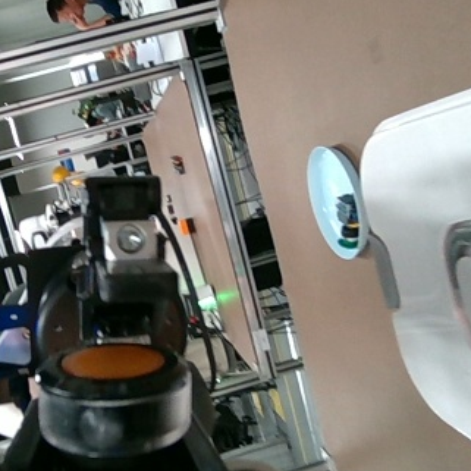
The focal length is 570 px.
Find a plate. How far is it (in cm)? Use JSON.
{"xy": [333, 181], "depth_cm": 87.4}
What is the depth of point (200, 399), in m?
0.20
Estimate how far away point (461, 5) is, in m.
0.52
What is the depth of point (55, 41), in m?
1.31
